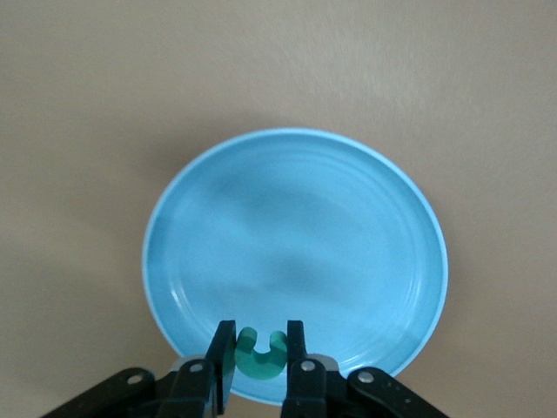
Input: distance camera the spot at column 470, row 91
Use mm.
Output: 207 millimetres, roughly.
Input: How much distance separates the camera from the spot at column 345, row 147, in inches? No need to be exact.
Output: Roughly 8 inches from the viewpoint.
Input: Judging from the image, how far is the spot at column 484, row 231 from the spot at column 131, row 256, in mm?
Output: Somewhere around 255 millimetres.
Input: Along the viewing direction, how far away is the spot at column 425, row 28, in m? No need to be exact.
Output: Around 0.20 metres.
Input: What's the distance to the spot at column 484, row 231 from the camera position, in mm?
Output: Somewhere near 230 millimetres.
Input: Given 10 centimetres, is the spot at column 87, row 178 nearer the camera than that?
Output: nope
